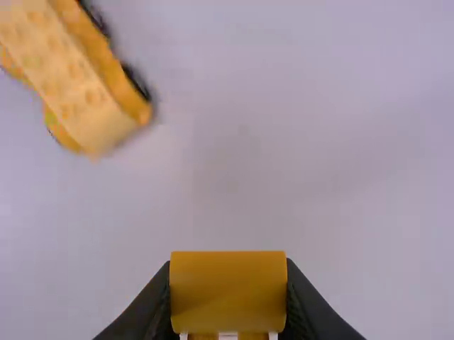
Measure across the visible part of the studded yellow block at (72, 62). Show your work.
Real span ≈ 4.7 cm
Edges: (35, 90), (105, 39)
Span in pixels = sqrt((105 - 35)^2 + (90 - 39)^2) = 87 px
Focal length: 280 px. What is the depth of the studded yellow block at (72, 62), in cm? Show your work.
Distance = focal length * real span / span in pixels = 280 * 4.7 / 87 = 15.1 cm
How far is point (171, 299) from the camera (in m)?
0.07
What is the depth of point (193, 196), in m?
0.20
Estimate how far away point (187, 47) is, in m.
0.18
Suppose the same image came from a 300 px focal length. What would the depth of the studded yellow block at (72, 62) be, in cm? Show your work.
Distance = focal length * real span / span in pixels = 300 * 4.7 / 87 = 16.2 cm
